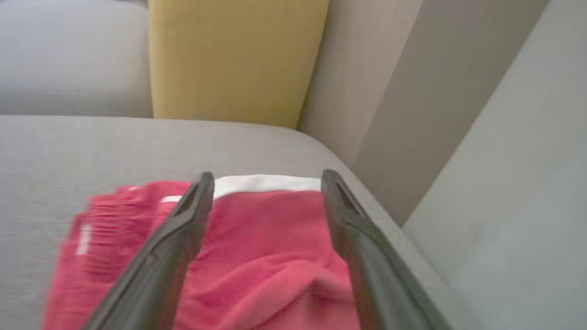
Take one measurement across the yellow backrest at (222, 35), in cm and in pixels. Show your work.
True size ≈ 31.4 cm
Edges: (148, 35), (323, 35)
Size in the image = 323 - 148 = 175 px
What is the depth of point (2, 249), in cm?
18.0
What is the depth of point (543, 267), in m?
0.390
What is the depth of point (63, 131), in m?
0.316
